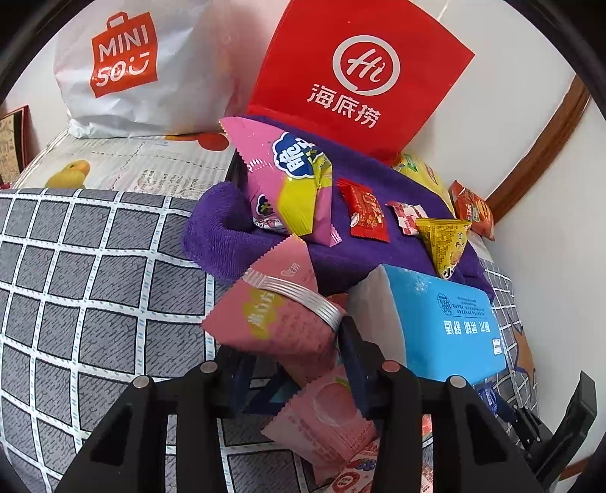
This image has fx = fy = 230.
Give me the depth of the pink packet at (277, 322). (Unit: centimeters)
8.7 cm
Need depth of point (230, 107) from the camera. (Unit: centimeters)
24.5 cm
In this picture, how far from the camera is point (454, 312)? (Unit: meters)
0.131 m
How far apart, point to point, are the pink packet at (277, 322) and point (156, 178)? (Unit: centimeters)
18.1 cm
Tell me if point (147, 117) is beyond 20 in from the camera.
nope
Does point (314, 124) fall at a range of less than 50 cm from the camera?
yep
